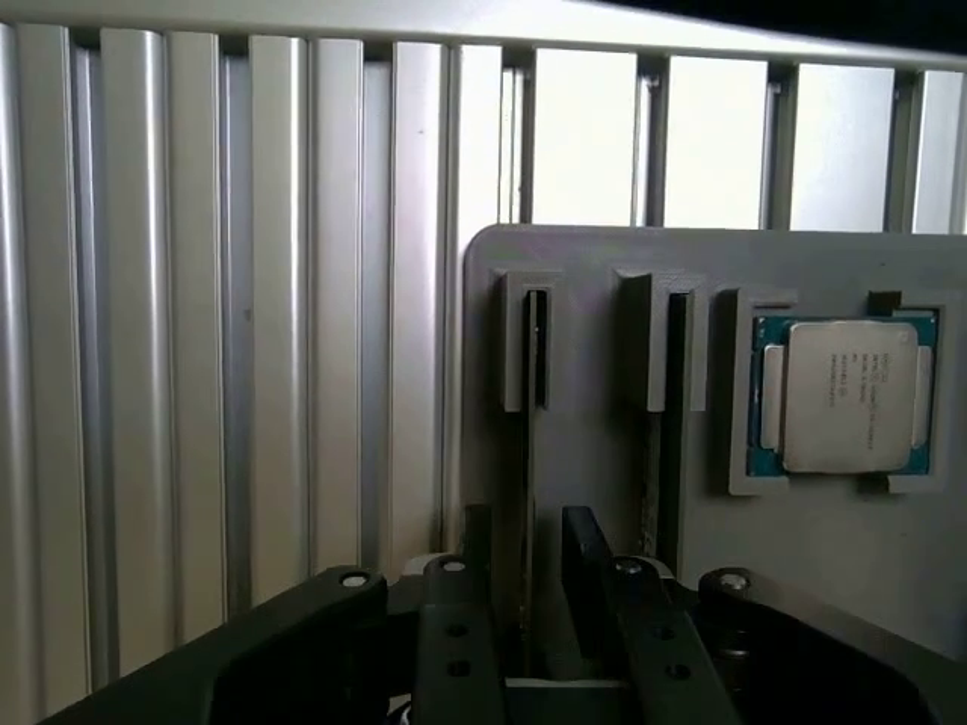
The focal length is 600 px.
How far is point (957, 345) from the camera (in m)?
0.178
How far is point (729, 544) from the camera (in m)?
0.178
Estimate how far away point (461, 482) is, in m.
0.179
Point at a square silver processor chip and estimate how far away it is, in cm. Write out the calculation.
Position in the image: (851, 373)
Edges: (846, 471), (853, 320)
Apparent size = sqrt((853 - 846)^2 + (471 - 320)^2) = 151 px
True size: about 4.2 cm
Depth = focal length * true size / apparent size = 600 * 4.2 / 151 = 16.7 cm
